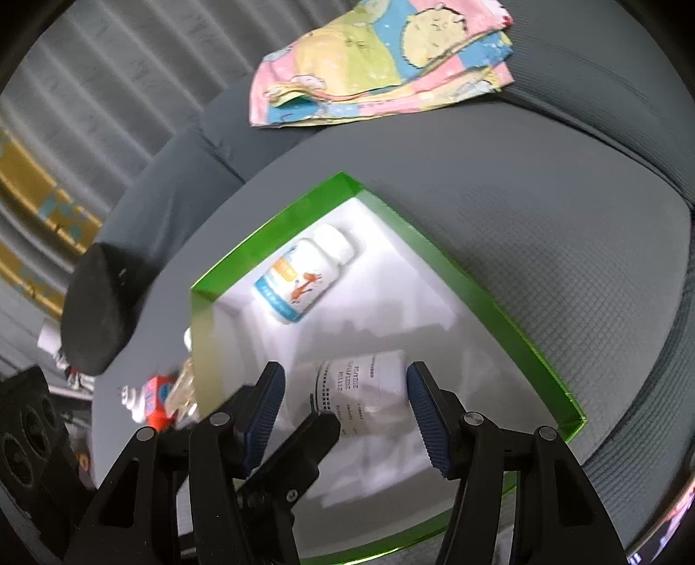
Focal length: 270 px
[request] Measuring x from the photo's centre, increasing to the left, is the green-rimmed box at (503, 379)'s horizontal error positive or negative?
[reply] negative
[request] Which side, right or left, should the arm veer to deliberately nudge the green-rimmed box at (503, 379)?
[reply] right
